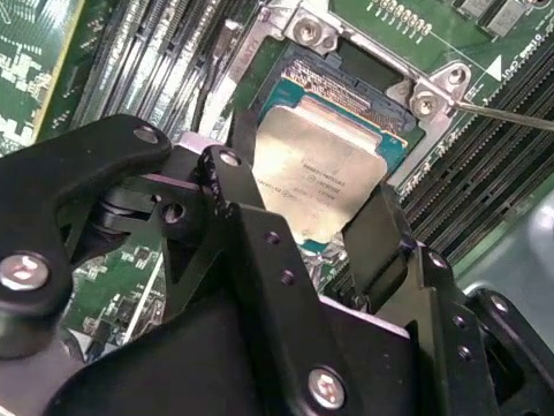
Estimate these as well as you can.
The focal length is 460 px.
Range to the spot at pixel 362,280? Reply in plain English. 0.135 meters, roughly.
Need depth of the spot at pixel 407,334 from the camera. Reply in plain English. 0.095 meters or so.
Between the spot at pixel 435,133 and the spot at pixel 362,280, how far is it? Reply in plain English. Around 0.062 meters, point to point.
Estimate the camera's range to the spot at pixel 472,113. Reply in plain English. Roughly 0.158 meters.
